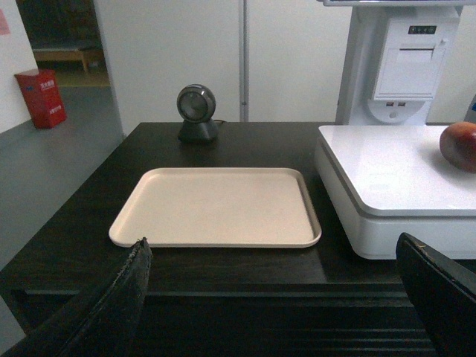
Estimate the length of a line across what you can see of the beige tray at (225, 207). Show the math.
Actual span ≈ 30.3 cm
Edges: (123, 207), (312, 207)
Span in the image = 312 - 123 = 189 px
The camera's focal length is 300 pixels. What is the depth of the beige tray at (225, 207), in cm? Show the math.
Distance = focal length * actual span / span in the image = 300 * 30.3 / 189 = 48.1 cm
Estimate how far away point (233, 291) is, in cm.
36.0
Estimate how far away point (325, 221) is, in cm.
45.9
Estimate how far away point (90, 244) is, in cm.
42.0
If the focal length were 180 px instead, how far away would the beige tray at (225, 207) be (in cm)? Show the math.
Distance = focal length * actual span / span in the image = 180 * 30.3 / 189 = 28.9 cm
